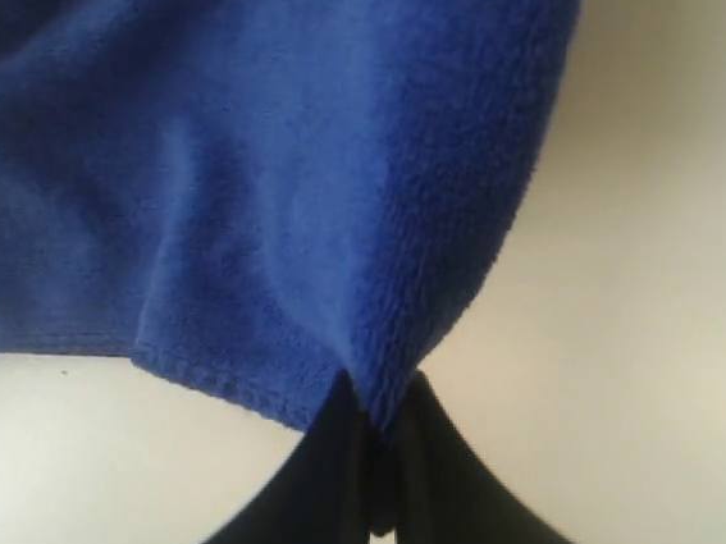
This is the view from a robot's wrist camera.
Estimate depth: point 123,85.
19.5 cm
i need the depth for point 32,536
26.1 cm
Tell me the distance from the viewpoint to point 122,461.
24.4 cm
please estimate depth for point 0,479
25.5 cm
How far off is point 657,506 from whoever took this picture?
21.6 cm
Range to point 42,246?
21.3 cm
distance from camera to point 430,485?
7.9 cm
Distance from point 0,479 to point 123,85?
16.6 cm
